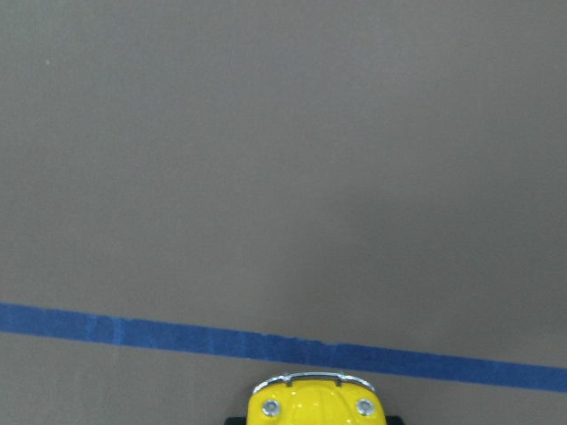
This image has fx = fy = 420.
<question>Work out how far pixel column 464, row 402 is from the camera's viewpoint. Report lengths in cm. Answer in JSON.</question>
<answer>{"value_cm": 17.1}</answer>
<question>Tell me if pixel column 307, row 388 is nearer to the camera than 9.9 cm. Answer in JSON.</question>
<answer>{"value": false}</answer>
<question>Please tell me the depth of pixel column 534, row 90 as seen from the camera. Report lengths in cm. Answer in JSON.</question>
<answer>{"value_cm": 18.0}</answer>
